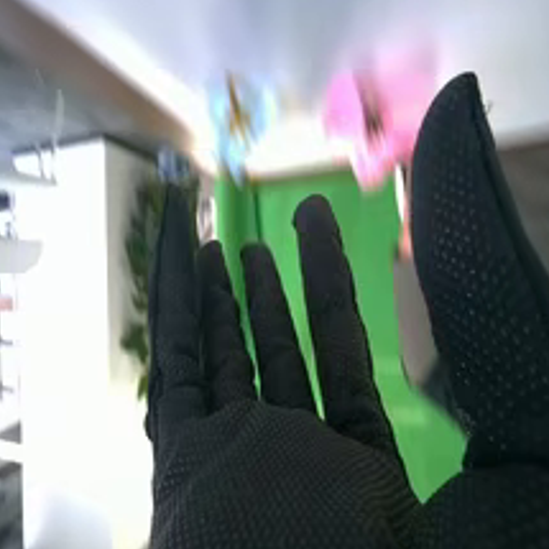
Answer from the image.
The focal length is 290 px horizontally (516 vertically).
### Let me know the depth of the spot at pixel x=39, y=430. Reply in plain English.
The camera is separated from the spot at pixel x=39, y=430 by 113.5 inches.

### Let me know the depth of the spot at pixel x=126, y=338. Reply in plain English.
The camera is separated from the spot at pixel x=126, y=338 by 109.5 inches.

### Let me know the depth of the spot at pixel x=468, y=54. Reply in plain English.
The camera is separated from the spot at pixel x=468, y=54 by 5.4 inches.

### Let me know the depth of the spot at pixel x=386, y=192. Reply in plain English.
The camera is separated from the spot at pixel x=386, y=192 by 47.0 inches.

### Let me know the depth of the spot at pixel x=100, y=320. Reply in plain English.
The camera is separated from the spot at pixel x=100, y=320 by 106.4 inches.

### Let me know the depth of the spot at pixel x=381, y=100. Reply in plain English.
The camera is separated from the spot at pixel x=381, y=100 by 6.6 inches.

